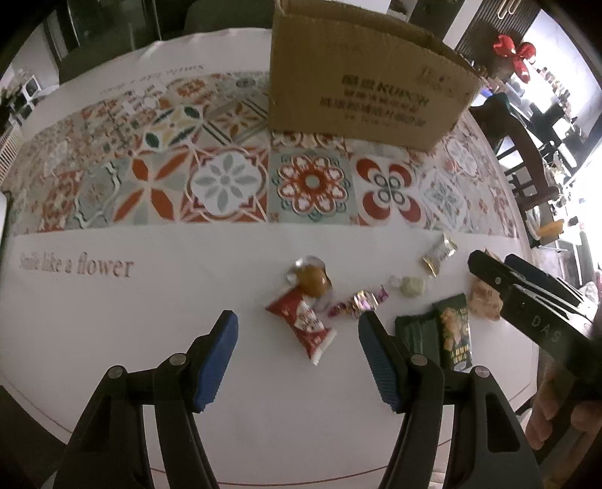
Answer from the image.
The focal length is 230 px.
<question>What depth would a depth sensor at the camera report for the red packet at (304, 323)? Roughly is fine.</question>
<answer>17 centimetres</answer>
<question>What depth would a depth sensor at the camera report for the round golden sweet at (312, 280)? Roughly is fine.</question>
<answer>19 centimetres</answer>
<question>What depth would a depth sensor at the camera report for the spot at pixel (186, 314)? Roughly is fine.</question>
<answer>18 centimetres</answer>
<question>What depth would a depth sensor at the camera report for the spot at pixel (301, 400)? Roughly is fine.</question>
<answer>17 centimetres</answer>
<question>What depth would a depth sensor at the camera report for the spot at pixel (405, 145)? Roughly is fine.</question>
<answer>26 centimetres</answer>
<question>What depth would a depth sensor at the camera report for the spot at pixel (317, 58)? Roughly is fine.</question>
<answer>15 centimetres</answer>
